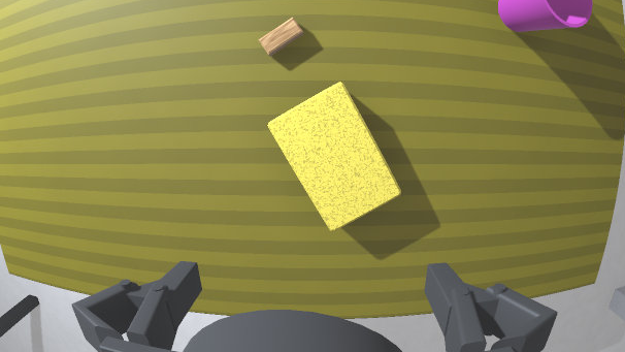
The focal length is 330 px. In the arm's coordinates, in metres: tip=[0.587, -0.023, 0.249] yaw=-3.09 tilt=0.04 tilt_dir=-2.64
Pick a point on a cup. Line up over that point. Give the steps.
Cup: at (535, 10)
Where the gripper would land: (315, 187)
Gap right in the image ≈ 0.192 m
Gap up in the image ≈ 0.160 m
Image right, in the arm's axes = (cos(yaw), sin(yaw)) = (cos(-3.09), sin(-3.09)) = (-0.999, -0.052)
Image up, in the arm's axes = (-sin(yaw), cos(yaw)) = (0.052, -0.999)
Move = gap right · image right + gap up · image up = 0.192 · (-0.999, -0.052) + 0.160 · (0.052, -0.999) = (-0.183, -0.170) m
Target = tip + move = (0.587, -0.023) + (-0.183, -0.170) = (0.404, -0.193) m
Distance to move = √((-0.183)² + (-0.170)²) = 0.250 m
Lined up before the move (within 0.02 m)? 0.250 ≥ 0.02, so no
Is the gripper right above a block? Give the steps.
Block: at (281, 36)
Where the gripper would land: (315, 187)
Gap right in the image ≈ -0.030 m
Gap up in the image ≈ 0.134 m
Image right, in the arm's axes = (cos(yaw), sin(yaw)) = (cos(-3.09), sin(-3.09)) = (-0.999, -0.052)
Image up, in the arm's axes = (-sin(yaw), cos(yaw)) = (0.052, -0.999)
Move = gap right · image right + gap up · image up = -0.030 · (-0.999, -0.052) + 0.134 · (0.052, -0.999) = (0.037, -0.132) m
Target = tip + move = (0.587, -0.023) + (0.037, -0.132) = (0.624, -0.155) m
Distance to move = √(0.037² + (-0.132)²) = 0.137 m
Lined up (within 0.02 m)? 0.137 ≥ 0.02, so no
